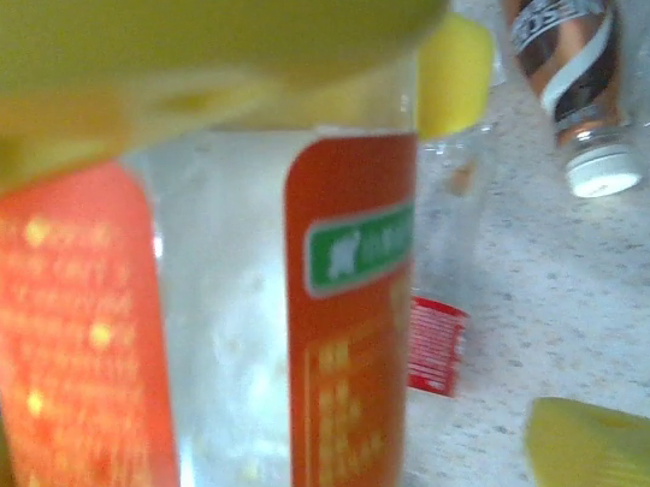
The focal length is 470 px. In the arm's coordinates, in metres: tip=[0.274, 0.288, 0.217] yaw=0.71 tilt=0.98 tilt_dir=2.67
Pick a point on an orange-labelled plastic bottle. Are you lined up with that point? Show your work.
Orange-labelled plastic bottle: at (217, 316)
Spot straight below the gripper: (308, 422)
Error right in the image ≈ 0.021 m, ignoring height (the point only appears left of the landing spot because of the viewpoint)
Error up in the image ≈ 0.006 m
Image right, in the arm's axes = (cos(yaw), sin(yaw)) = (cos(0.71), sin(0.71)) = (0.758, 0.652)
Image up, in the arm's axes = (-sin(yaw), cos(yaw)) = (-0.652, 0.758)
Move = error right × image right + error up × image up = 0.021 × (0.758, 0.652) + 0.006 × (-0.652, 0.758) = (0.012, 0.018) m
Target = tip + move = (0.274, 0.288) + (0.012, 0.018) = (0.286, 0.306) m
Length of the move = √(0.012² + 0.018²) = 0.022 m
Lined up (within 0.02 m)? 0.022 ≥ 0.02, so no
